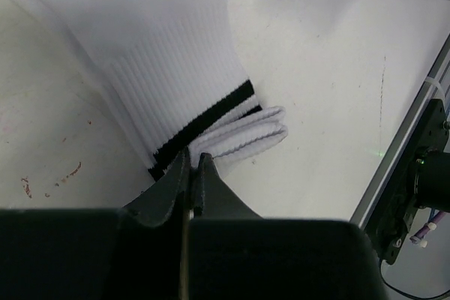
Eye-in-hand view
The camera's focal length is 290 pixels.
How far away does the white sock seen at (157, 39) sit from the point where this was shot (centimeters)? A rough figure will do.
Answer:
Looks like 14 cm.
Does the hand's line of travel pass the white sock seen at (157, 39) at a distance of 3 cm or less? Return a boolean.
Answer:
false
